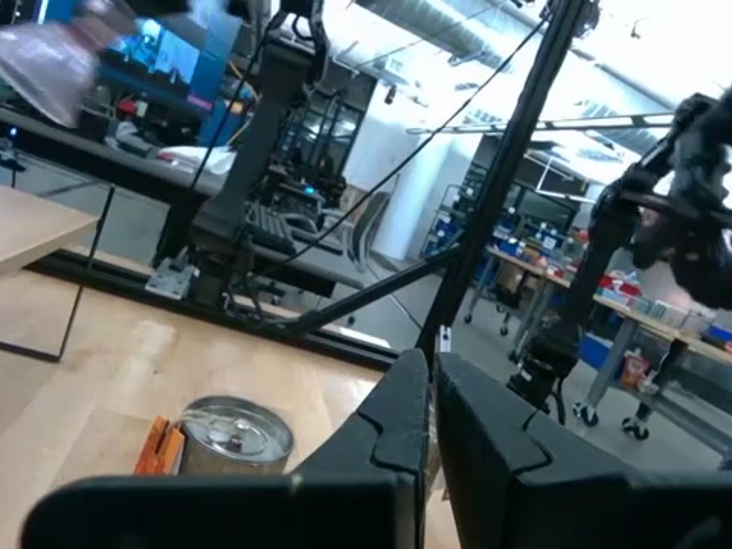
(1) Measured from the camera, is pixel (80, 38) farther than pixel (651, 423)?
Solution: nope
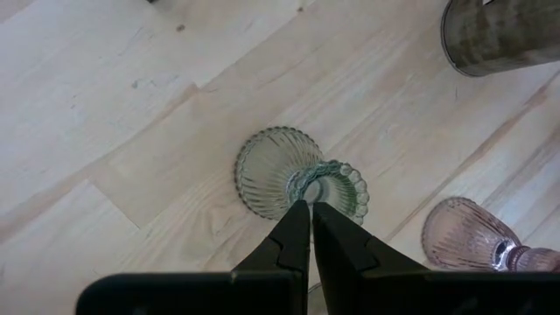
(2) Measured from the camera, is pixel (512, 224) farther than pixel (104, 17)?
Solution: yep
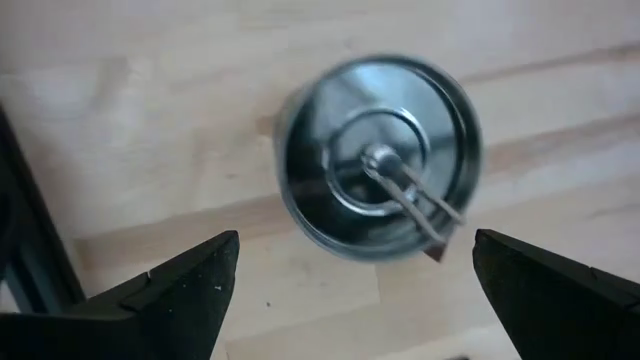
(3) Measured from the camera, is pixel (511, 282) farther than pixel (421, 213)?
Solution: nope
